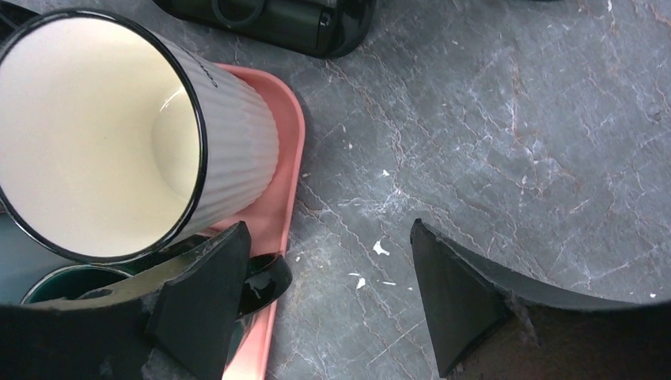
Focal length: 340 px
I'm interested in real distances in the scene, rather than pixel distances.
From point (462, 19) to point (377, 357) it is 20.9 cm.
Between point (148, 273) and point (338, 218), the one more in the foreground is point (148, 273).
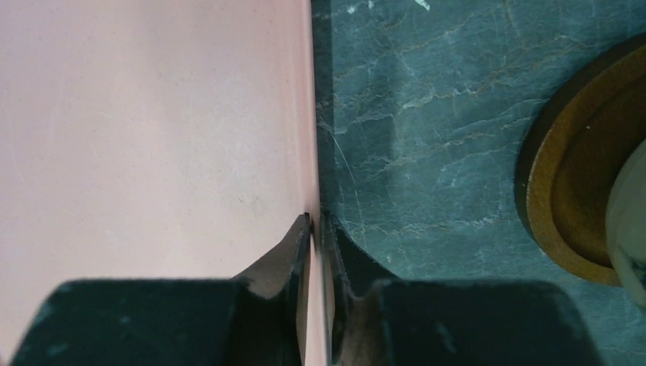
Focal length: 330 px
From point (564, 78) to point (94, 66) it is 18.8 cm.
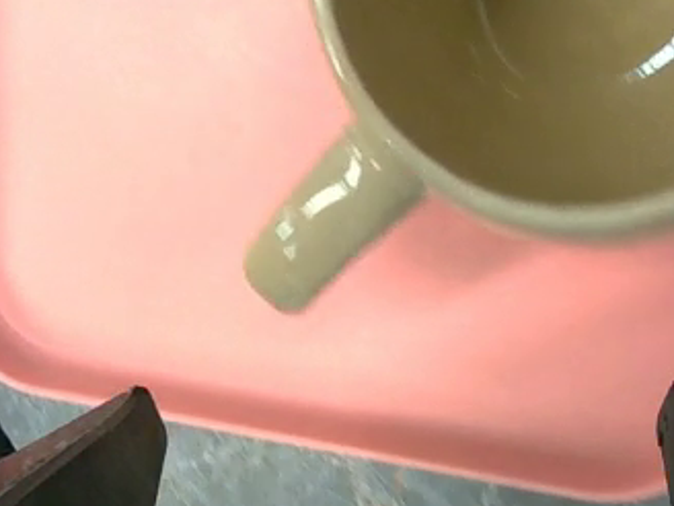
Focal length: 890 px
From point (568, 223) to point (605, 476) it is 11.6 cm.
